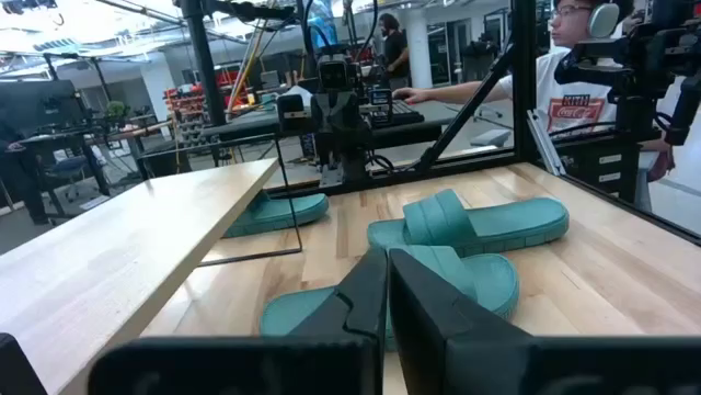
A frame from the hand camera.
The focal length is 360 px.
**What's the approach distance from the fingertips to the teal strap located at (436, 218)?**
I'd say 0.359 m.

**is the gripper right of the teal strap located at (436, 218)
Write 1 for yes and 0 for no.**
0

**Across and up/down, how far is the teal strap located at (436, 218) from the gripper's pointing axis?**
You'd move 0.103 m right and 0.135 m down.

